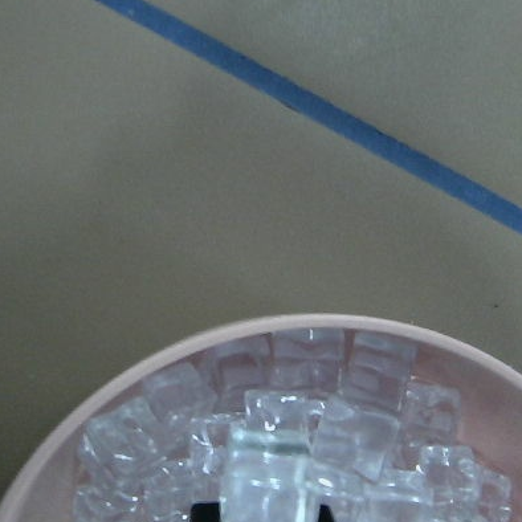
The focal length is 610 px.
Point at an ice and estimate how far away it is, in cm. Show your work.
Position in the image: (355, 437)
Opposite edges: (319, 426), (391, 451)
Size in pixels = sqrt((391 - 319)^2 + (451 - 426)^2) = 76 px
Physical size: about 2.7 cm
Depth = focal length * physical size / size in pixels = 610 * 2.7 / 76 = 21.7 cm
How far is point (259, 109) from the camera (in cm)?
26.4
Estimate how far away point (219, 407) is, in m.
0.220
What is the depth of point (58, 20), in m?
0.259
